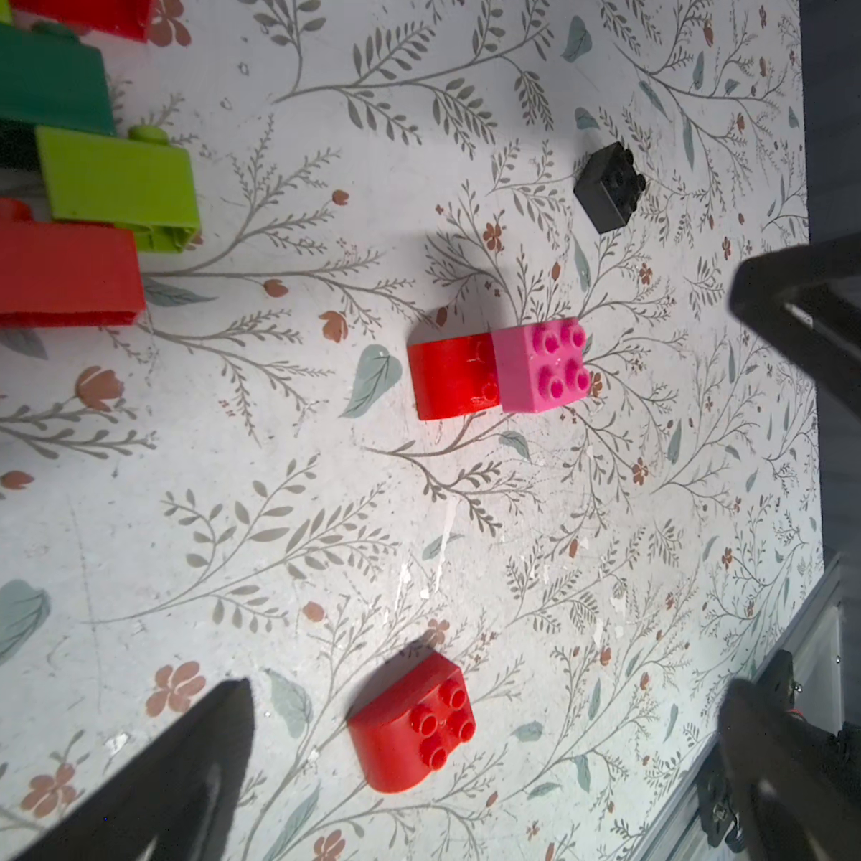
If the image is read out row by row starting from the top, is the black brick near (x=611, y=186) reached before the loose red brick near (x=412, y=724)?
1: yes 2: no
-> 1
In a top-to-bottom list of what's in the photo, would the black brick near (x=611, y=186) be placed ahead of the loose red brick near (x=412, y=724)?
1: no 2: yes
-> 2
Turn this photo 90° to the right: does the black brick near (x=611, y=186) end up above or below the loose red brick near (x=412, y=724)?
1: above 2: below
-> 2
